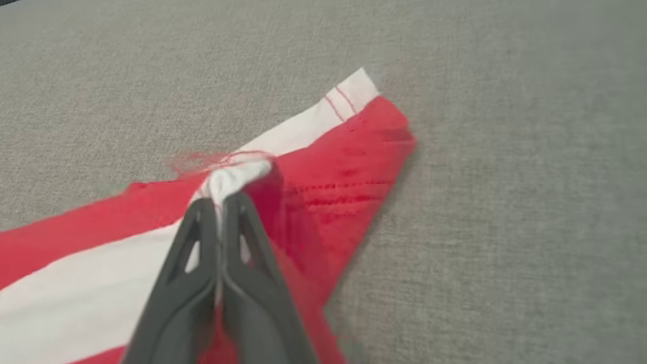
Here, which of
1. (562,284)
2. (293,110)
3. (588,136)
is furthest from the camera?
(293,110)

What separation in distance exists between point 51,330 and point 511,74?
17.8cm

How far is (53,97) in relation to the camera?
0.250 meters

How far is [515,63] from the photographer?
0.582 feet

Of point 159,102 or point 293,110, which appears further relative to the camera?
point 159,102

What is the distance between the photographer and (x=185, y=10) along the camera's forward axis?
0.266 metres

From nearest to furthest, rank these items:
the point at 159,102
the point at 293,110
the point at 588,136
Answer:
the point at 588,136 → the point at 293,110 → the point at 159,102

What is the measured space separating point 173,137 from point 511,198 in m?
0.132

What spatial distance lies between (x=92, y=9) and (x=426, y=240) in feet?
0.981

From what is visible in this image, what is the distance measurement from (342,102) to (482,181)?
0.054m

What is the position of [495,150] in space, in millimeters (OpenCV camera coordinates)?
(52, -10, 160)

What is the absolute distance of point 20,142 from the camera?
0.234 meters

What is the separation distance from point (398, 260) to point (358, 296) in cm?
1.6

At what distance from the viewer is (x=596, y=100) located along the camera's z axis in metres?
0.161

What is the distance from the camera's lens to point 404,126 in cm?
16.8

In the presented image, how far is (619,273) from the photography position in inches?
5.24

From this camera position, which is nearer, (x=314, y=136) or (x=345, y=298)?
(x=345, y=298)

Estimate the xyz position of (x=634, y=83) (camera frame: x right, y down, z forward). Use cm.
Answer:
(9.2, -3.0, 16.2)

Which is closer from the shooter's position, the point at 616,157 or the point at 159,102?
the point at 616,157

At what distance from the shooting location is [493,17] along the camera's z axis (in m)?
0.193

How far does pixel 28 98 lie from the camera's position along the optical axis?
0.852ft

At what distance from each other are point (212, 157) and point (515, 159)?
10.6cm

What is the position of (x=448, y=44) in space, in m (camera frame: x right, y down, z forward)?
(0.046, -0.052, 0.191)
